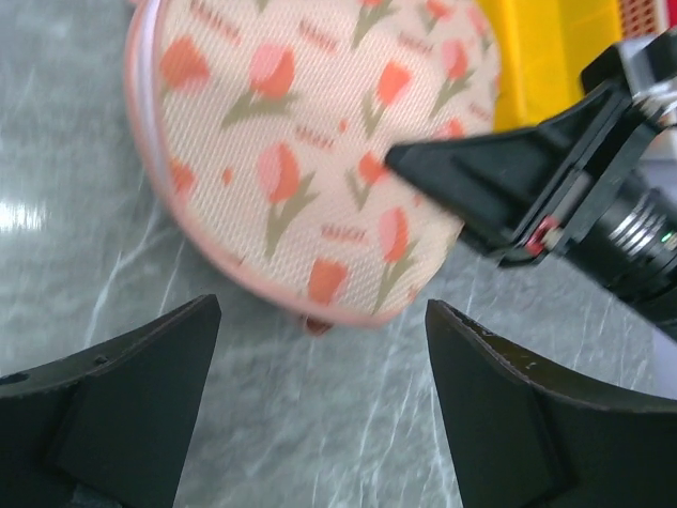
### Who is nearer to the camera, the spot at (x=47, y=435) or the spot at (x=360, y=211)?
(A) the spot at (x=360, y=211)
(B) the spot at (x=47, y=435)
B

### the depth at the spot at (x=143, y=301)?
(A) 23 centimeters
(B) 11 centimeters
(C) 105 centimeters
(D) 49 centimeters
A

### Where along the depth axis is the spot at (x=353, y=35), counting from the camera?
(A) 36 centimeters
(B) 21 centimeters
B

